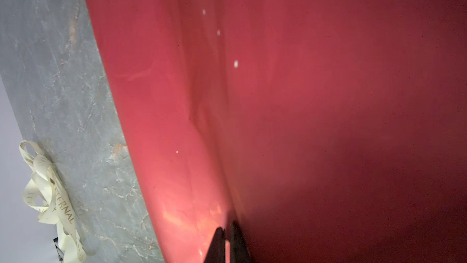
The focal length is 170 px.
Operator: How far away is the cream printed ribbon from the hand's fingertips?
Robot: 39.3 cm
